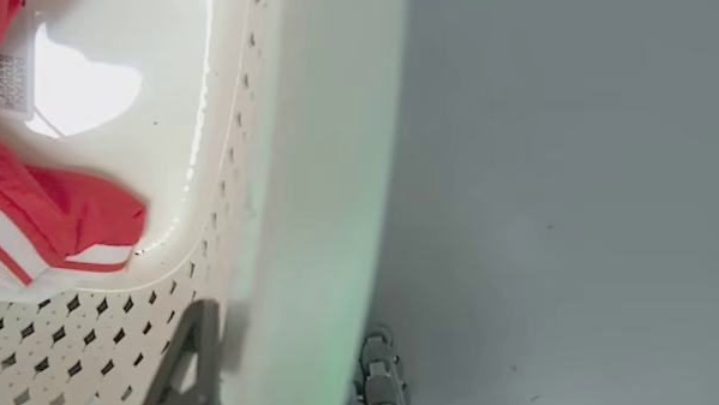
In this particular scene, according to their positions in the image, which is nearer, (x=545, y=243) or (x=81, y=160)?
(x=81, y=160)

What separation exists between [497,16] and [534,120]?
2.74 inches

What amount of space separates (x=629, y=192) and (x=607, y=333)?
0.109 m

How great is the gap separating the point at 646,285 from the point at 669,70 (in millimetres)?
147

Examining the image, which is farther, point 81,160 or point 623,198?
point 623,198

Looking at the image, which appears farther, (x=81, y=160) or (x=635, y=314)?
(x=635, y=314)

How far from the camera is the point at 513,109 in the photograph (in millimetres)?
415

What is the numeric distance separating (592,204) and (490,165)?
75mm

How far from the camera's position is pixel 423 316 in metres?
0.463

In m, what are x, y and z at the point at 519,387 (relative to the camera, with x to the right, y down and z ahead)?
(0.125, 0.147, 0.490)

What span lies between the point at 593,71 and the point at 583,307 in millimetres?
166

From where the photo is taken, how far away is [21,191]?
253mm

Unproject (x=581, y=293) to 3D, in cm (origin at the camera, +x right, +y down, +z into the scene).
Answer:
(15.6, 6.7, 46.2)

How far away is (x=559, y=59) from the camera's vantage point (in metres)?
0.409

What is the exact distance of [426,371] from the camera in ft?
1.576

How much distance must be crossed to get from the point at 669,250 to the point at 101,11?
1.298 ft

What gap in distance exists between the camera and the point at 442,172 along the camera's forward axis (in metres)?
0.425

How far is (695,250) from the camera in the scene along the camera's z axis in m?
0.456

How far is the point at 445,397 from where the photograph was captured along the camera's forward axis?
0.489 meters

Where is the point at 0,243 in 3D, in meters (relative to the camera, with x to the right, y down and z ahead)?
(-0.165, 0.017, 0.249)

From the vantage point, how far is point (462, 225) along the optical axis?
0.439 meters
